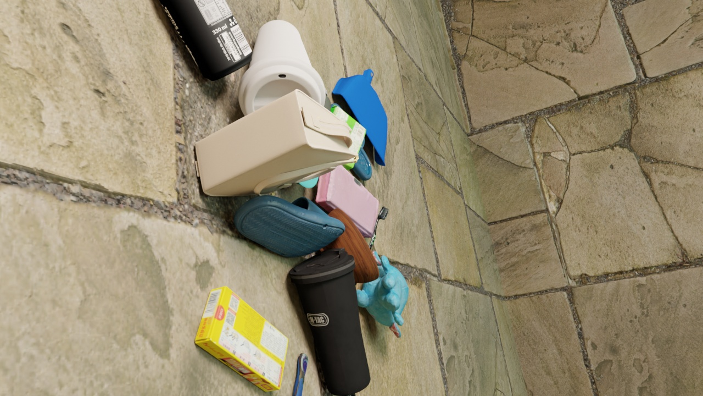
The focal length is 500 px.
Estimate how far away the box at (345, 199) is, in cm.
101.2
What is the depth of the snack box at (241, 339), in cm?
65.6
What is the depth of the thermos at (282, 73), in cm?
82.7
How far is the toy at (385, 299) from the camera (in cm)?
100.2
